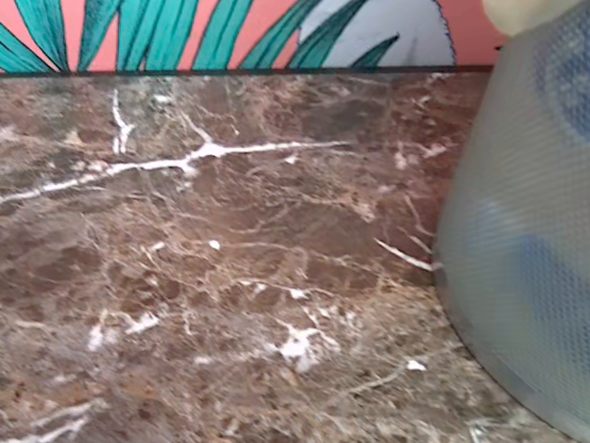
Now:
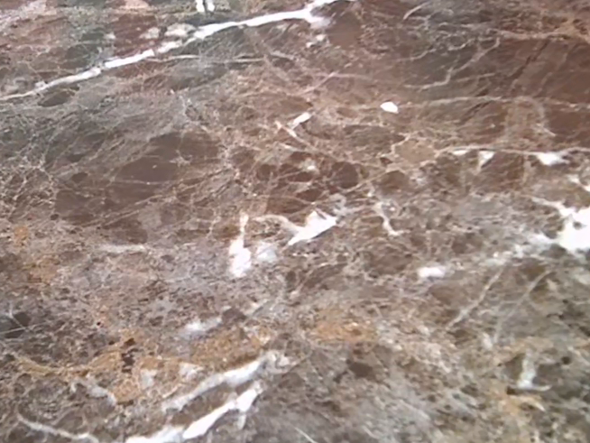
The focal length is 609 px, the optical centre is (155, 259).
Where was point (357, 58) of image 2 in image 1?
[206, 204]
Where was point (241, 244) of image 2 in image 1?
[98, 329]
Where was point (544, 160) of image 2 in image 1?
[294, 294]
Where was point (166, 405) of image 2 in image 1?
[33, 423]
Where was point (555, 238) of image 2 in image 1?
[279, 347]
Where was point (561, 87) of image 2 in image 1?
[324, 243]
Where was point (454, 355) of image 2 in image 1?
[197, 412]
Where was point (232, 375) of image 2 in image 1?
[73, 410]
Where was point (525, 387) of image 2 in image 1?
[229, 434]
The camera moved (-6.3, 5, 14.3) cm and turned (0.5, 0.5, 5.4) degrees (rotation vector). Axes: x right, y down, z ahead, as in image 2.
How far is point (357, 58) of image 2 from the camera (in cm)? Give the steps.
In image 1: (206, 204)
Lens distortion: small, but non-square pixels can throw off triangulation
Depth by eye ~ 27.5 cm
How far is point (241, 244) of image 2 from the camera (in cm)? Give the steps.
In image 1: (98, 329)
Lens distortion: small
With the camera's turn undone = (98, 329) rotated by (-0.5, -0.5, -5.4) degrees = (100, 340)
Disparity in x = 100 - 241 = -141 px
Pixels from centre = 100 - 155 = -55 px
Depth = (focal length * move right - pixels from centre * move ahead) / disparity = (609 * (-6.3) - (-55) * 14.3) / (-141) = (-3836.7 - (-786.5)) / (-141) = -3050.2 / (-141) = 21.6 cm
